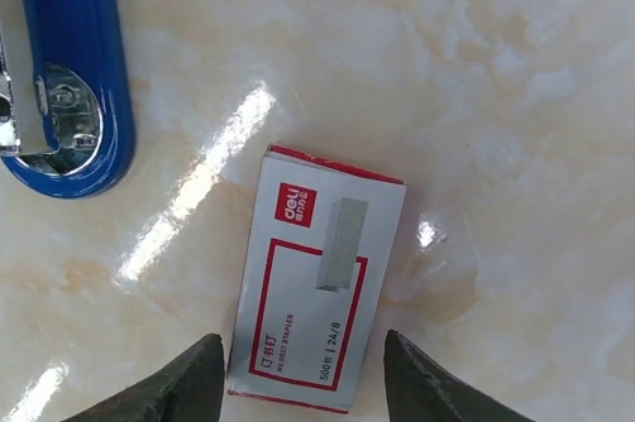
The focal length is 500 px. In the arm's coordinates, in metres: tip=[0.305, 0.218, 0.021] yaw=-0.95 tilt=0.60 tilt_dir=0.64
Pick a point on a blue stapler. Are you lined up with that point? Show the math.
Blue stapler: pixel (27, 49)
Going straight down, the gripper lands at: (304, 345)
Gap right in the picture ≈ -0.061 m
Gap up in the picture ≈ 0.078 m
Picture right, in the arm's axes = (cos(yaw), sin(yaw)) = (cos(-0.95), sin(-0.95)) = (0.582, -0.813)
Picture up, in the arm's axes = (-sin(yaw), cos(yaw)) = (0.813, 0.582)
Move = gap right × picture right + gap up × picture up = -0.061 × (0.582, -0.813) + 0.078 × (0.813, 0.582) = (0.028, 0.095) m
Target = tip + move = (0.305, 0.218) + (0.028, 0.095) = (0.333, 0.313) m
Distance to move = √(0.028² + 0.095²) = 0.099 m
Lined up (within 0.02 m)? 0.099 ≥ 0.02, so no
